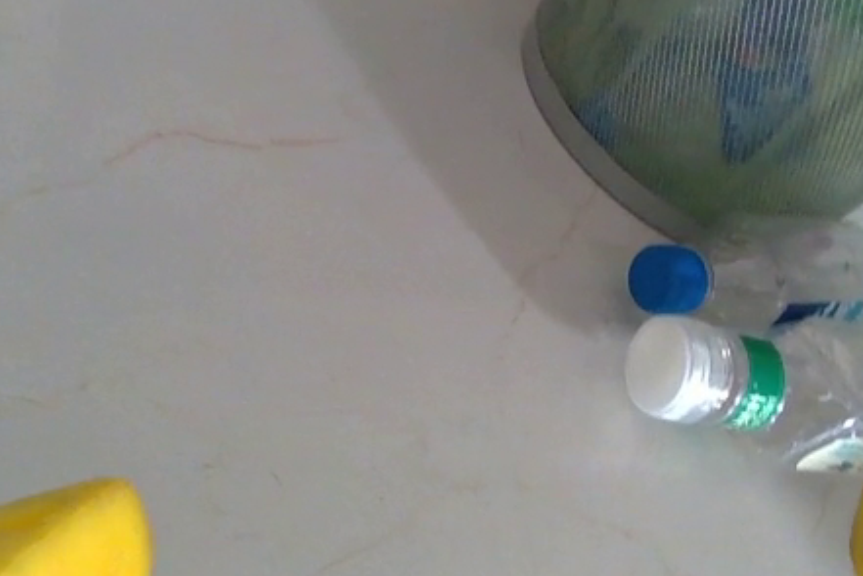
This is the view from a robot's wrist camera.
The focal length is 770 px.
> Which way is the blue-capped bottle @ x=770, y=271, left or right of the gripper jaws?
For alignment with the blue-capped bottle @ x=770, y=271, the direction of travel is right.
> Which way is the blue cap, left or right of the gripper jaws?
For alignment with the blue cap, the direction of travel is right.
> Estimate the camera's range to the blue-capped bottle @ x=770, y=271. [cm]
Looking through the camera, the blue-capped bottle @ x=770, y=271 is about 33.9cm away.
